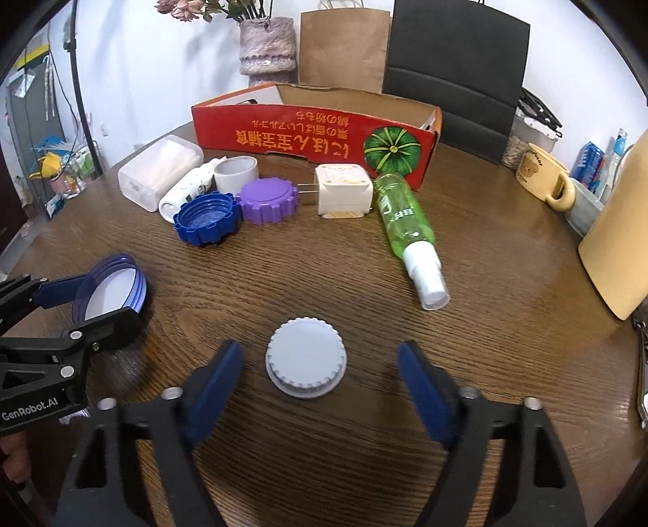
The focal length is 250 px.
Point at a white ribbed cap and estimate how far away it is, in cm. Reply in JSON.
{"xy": [307, 354], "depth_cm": 11.1}
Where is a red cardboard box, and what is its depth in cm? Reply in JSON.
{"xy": [381, 132], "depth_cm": 20.7}
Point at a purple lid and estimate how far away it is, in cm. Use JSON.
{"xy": [271, 198], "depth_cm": 18.8}
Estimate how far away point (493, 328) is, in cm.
13.7
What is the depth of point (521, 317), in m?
0.142
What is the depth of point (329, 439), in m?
0.099
